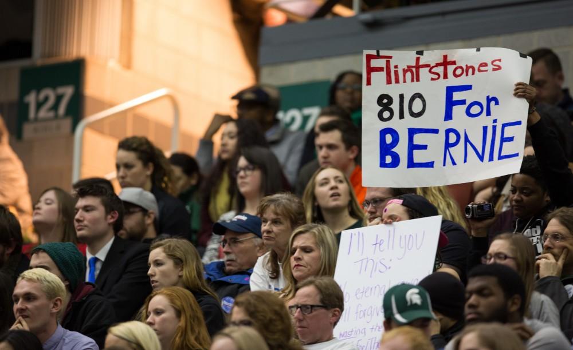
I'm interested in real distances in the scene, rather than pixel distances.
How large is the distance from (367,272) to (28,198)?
433 inches

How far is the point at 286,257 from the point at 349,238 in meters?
0.89

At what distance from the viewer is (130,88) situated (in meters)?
33.6

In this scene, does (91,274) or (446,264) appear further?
(91,274)

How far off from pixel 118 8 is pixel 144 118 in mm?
1652

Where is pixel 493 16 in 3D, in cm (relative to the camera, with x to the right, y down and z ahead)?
(217, -166, 2616)

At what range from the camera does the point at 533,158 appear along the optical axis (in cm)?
1680

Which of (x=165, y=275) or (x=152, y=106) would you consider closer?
(x=165, y=275)

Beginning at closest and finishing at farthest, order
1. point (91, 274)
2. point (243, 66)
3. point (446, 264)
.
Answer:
point (446, 264), point (91, 274), point (243, 66)

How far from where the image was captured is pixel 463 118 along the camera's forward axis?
53.7 feet

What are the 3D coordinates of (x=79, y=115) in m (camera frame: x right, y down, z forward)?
(-2.69, -0.77, 32.59)

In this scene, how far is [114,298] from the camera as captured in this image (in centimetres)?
1778

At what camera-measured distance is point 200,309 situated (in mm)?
15727

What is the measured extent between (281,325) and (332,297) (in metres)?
1.13

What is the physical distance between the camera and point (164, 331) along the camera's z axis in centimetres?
1527

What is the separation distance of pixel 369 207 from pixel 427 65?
1.21m

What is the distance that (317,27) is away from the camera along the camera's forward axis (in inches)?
1146

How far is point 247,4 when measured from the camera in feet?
126

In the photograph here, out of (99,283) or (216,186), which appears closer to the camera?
(99,283)

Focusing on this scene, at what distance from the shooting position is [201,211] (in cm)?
2320

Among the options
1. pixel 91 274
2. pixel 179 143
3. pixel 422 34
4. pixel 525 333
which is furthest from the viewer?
pixel 179 143

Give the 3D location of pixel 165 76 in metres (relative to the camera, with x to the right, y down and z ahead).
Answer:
(-1.70, -1.38, 35.03)

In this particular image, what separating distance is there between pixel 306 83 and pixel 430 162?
12511 millimetres
